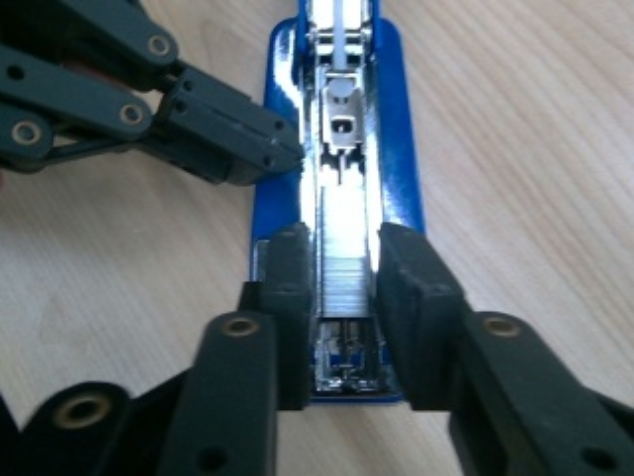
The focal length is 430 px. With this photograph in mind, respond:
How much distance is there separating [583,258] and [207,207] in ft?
0.43

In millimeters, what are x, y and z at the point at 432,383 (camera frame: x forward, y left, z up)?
(75, -20, -25)

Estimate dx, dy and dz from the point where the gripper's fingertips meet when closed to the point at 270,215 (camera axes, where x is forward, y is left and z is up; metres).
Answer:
(0.026, 0.022, 0.014)

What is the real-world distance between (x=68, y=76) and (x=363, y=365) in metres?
0.09

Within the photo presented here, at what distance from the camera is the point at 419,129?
0.16 metres

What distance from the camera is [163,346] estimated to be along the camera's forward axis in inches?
5.50

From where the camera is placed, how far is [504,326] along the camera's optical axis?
0.221 ft

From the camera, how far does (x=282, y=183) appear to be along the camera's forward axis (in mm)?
140

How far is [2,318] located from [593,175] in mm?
211

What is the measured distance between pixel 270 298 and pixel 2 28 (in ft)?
0.33

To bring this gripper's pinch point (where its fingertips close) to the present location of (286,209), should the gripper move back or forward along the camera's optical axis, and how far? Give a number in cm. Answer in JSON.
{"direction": "forward", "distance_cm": 2.7}

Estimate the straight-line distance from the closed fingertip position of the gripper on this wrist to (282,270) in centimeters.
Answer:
3.8

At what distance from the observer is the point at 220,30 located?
167 millimetres

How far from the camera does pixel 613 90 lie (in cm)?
16.4

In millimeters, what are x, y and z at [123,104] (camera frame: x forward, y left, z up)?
(98, 44, 31)

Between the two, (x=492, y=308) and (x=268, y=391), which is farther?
(x=492, y=308)

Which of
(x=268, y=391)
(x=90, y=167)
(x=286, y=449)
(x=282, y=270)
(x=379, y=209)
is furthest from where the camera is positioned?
(x=90, y=167)

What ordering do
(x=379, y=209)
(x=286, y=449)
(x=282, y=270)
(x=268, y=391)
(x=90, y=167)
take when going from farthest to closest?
(x=90, y=167) → (x=286, y=449) → (x=379, y=209) → (x=282, y=270) → (x=268, y=391)

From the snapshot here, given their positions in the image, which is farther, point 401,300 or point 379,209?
point 379,209

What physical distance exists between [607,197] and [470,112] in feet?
0.19

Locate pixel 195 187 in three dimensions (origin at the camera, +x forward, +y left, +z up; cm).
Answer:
(15.3, 4.3, 1.8)

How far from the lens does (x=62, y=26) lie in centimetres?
10.0

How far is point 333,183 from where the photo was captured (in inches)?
4.25

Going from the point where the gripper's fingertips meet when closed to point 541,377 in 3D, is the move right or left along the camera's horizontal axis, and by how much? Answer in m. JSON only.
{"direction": "right", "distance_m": 0.022}

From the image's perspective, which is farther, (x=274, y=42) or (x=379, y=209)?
(x=274, y=42)

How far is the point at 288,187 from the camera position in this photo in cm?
14.0

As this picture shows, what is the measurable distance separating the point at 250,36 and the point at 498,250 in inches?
4.82
